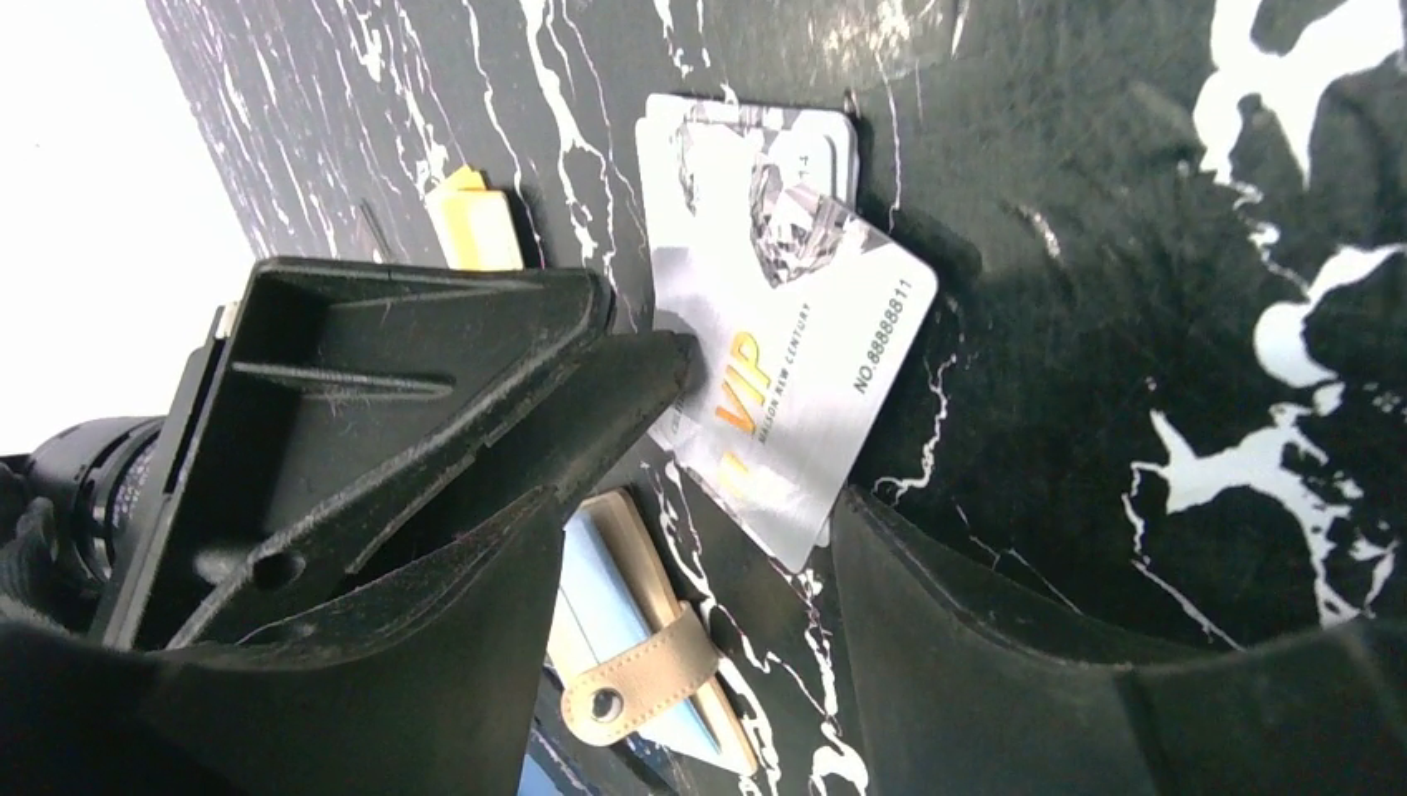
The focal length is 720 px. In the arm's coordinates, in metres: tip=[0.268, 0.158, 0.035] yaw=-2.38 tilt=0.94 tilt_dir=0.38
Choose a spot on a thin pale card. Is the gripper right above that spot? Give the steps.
Thin pale card: at (798, 294)
Going straight down, the gripper lands at: (768, 459)
Error right in the image ~ 0.006 m
Error up in the image ~ 0.043 m
Image right, in the arm's axes = (cos(yaw), sin(yaw)) = (cos(-2.38), sin(-2.38)) = (-0.724, -0.690)
Image up, in the arm's axes = (-sin(yaw), cos(yaw)) = (0.690, -0.724)
Move = error right * image right + error up * image up = 0.006 * (-0.724, -0.690) + 0.043 * (0.690, -0.724) = (0.025, -0.035) m
Target = tip + move = (0.268, 0.158) + (0.025, -0.035) = (0.293, 0.123) m
Length of the move = sqrt(0.025**2 + (-0.035)**2) = 0.043 m
Lined up (within 0.02 m)? 0.043 >= 0.02, so no
